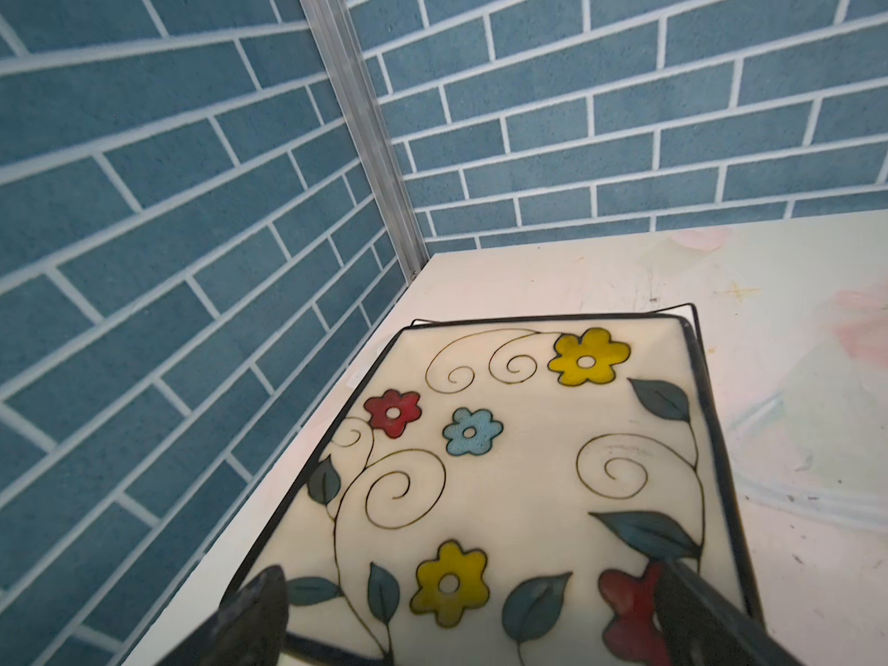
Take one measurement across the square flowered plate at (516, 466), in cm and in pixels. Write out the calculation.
Physical size ≈ 22.5 cm
Edges: (288, 493), (732, 488)
Size in the image = √((732 − 288)² + (493 − 488)²) = 444 px
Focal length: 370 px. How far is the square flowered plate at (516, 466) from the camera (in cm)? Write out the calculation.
Depth = focal length × physical size ÷ size in the image = 370 × 22.5 ÷ 444 = 18.8 cm
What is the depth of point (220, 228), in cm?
31.5
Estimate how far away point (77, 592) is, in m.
0.234
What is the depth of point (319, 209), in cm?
41.0
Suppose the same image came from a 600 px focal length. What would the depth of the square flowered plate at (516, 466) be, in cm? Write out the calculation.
Depth = focal length × physical size ÷ size in the image = 600 × 22.5 ÷ 444 = 30.4 cm
